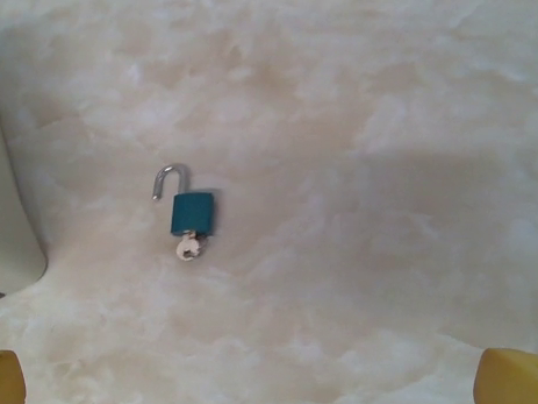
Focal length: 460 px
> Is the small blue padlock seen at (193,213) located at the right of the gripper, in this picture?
Nope
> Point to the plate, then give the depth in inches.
I don't see a plate.
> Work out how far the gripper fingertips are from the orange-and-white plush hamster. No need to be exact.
I'd need a view that shows the orange-and-white plush hamster, and this one doesn't.
